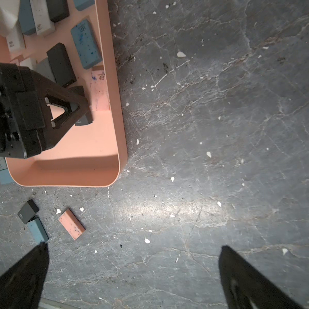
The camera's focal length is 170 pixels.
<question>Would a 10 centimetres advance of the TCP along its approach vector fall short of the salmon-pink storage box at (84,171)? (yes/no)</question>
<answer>yes</answer>
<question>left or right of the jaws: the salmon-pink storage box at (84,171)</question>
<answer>left</answer>
